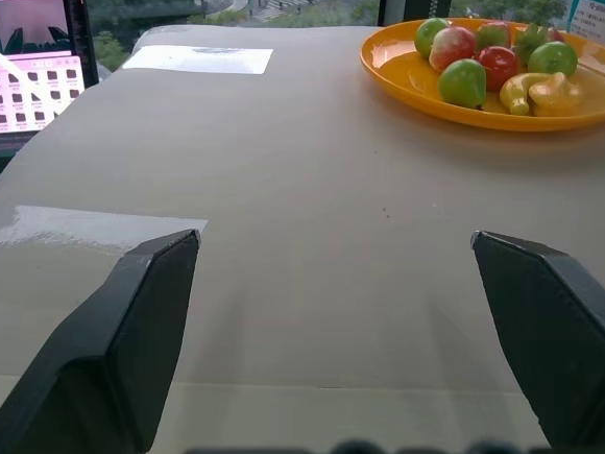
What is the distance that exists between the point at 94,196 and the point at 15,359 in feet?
0.323

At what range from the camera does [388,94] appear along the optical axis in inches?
12.30

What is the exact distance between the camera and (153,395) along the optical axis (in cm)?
7.2

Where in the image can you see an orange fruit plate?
(429, 90)

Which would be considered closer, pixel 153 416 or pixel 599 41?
pixel 153 416

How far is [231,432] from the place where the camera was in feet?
0.408

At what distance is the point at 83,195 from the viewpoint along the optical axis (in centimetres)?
21.8

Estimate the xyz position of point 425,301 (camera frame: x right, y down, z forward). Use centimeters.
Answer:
(4.8, 2.9, 16.2)

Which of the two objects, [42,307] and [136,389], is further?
[42,307]

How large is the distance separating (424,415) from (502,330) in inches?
2.08

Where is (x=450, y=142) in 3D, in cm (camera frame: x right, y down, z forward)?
(9.3, -5.4, 25.8)

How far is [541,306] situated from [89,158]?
25.1cm

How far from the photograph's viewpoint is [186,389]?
134mm

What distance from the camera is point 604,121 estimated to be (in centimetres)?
27.8

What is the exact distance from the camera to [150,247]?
0.087 m

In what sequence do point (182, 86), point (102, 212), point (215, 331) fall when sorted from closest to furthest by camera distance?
point (215, 331) → point (102, 212) → point (182, 86)

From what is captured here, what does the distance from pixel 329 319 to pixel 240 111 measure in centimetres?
19.0

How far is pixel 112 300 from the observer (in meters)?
0.068
